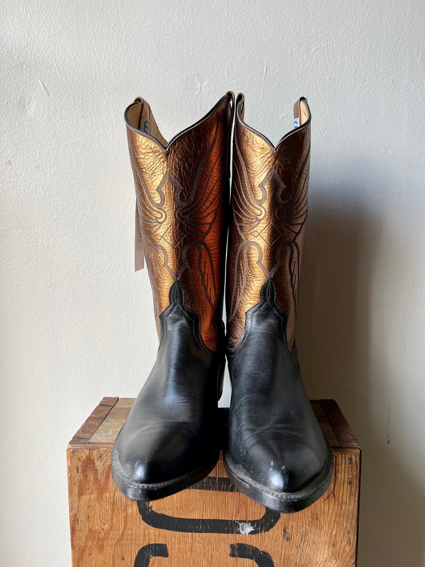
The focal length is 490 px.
The pair of cowboy boots located at (196, 302) lies at roughly 20.8 in from the camera.
Between the paper hang tag located at (138, 244) and the boot shaft located at (184, 209), the greater distance from the camera belongs to the paper hang tag.
The estimated depth of the weathered wood plank located at (93, 421) from the camera is 22.6 in.
Between point (237, 27) and the black and bronze cowboy boot located at (267, 321), the one that comes first in depth is the black and bronze cowboy boot located at (267, 321).
The paper hang tag located at (138, 244) lies at a distance from the boot shaft located at (184, 209) of about 4.6 in.
As far as I can tell, point (362, 159) is 26.1 in from the camera.
